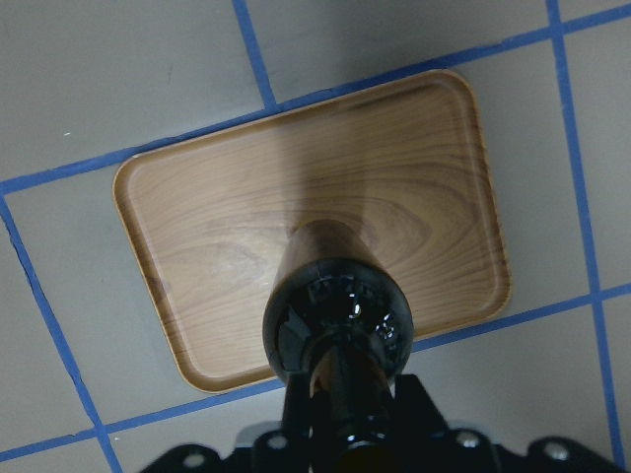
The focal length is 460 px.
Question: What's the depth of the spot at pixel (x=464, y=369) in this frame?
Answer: 433 millimeters

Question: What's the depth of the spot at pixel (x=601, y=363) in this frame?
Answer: 438 millimeters

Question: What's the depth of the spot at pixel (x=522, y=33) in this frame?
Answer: 372 millimeters

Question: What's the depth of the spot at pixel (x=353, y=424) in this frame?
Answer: 132 millimeters

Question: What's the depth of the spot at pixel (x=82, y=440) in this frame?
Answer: 432 millimeters

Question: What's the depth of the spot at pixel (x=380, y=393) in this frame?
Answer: 151 millimeters

